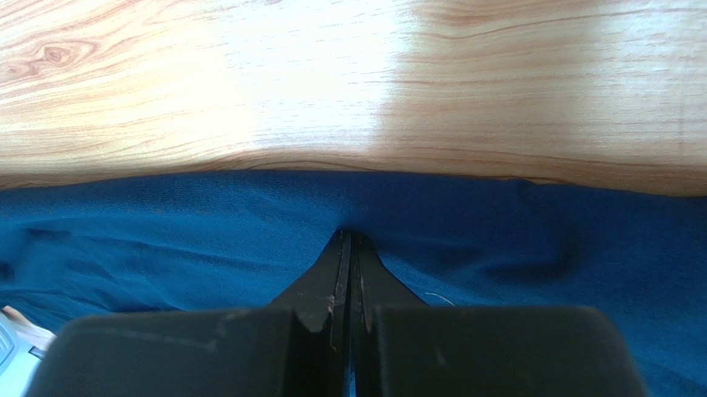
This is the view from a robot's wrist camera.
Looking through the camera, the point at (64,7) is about 12 cm away.
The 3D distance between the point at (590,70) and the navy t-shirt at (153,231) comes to 17 cm.
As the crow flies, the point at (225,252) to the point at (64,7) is 10 cm.
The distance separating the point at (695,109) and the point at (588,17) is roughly 3 cm.
